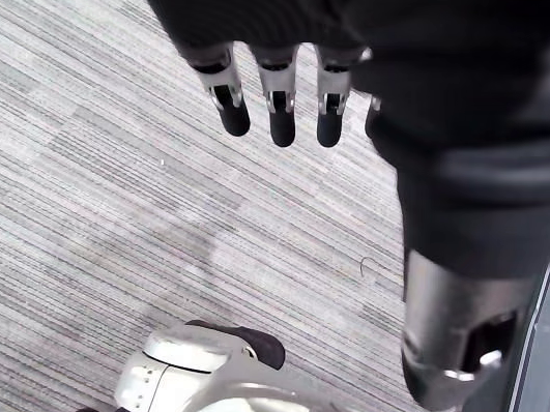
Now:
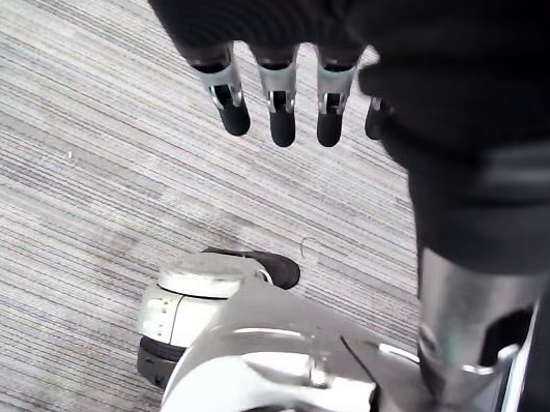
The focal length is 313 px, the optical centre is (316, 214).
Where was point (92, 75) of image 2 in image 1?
[186, 91]
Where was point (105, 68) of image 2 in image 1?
[197, 86]
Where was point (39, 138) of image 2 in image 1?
[135, 144]
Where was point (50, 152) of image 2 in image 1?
[144, 158]
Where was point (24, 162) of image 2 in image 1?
[120, 165]
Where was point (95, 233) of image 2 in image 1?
[179, 237]
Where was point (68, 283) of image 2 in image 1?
[152, 282]
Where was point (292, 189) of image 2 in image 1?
[355, 210]
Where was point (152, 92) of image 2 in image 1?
hidden
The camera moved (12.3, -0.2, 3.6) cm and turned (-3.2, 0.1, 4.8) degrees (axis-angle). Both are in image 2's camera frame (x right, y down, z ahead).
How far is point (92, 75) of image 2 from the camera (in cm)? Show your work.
Match in image 1: (186, 91)
Lens distortion: small
Corrected for the turn = (186, 91) rotated by (3.2, -0.1, -4.8) degrees = (172, 82)
Shift in x = 172 - 92 = 80 px
Pixels from centre = 172 - 316 = -144 px
Depth = (focal length · move right - pixels from centre · move ahead) / shift = (313 · 12.3 - (-144) · 3.6) / 80 = (3849.9 - (-518.4)) / 80 = 4368.3 / 80 = 54.6 cm
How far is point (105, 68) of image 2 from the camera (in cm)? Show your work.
Match in image 1: (197, 86)
Lens distortion: small
Corrected for the turn = (197, 86) rotated by (3.2, -0.1, -4.8) degrees = (182, 76)
Shift in x = 182 - 105 = 77 px
Pixels from centre = 182 - 316 = -134 px
Depth = (focal length · move right - pixels from centre · move ahead) / shift = (313 · 12.3 - (-134) · 3.6) / 77 = (3849.9 - (-482.4)) / 77 = 4332.3 / 77 = 56.3 cm
